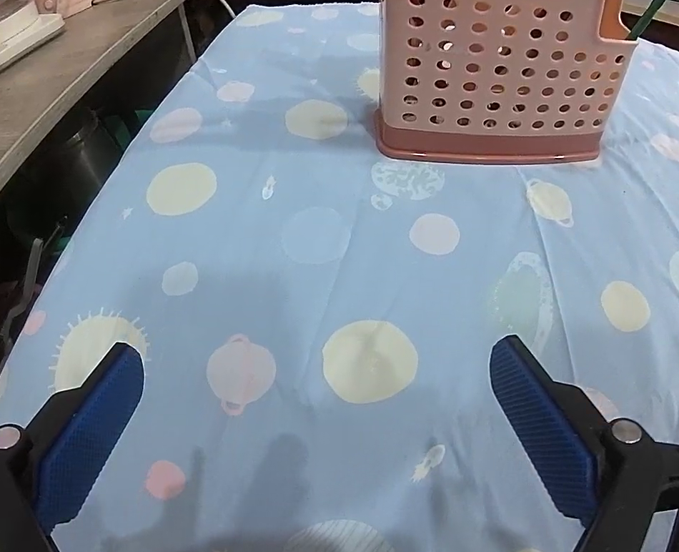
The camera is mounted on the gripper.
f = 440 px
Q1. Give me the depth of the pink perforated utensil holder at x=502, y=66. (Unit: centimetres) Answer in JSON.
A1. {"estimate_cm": 23.8}

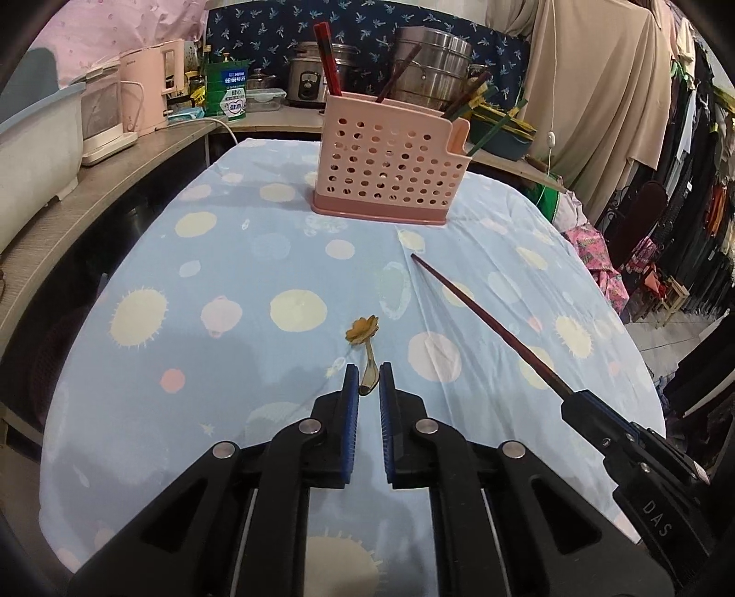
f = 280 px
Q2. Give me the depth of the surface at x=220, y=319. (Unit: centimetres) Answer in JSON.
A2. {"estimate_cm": 20.0}

